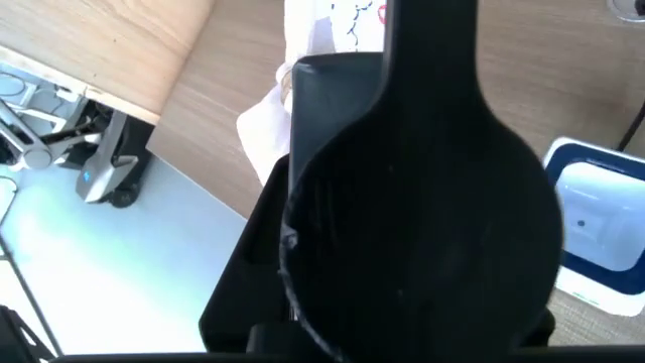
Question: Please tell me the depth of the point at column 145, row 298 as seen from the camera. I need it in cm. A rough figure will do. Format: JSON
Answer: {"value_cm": 148}

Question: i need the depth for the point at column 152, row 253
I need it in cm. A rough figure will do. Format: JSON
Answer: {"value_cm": 153}

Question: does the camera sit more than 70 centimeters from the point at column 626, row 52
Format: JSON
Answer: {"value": false}

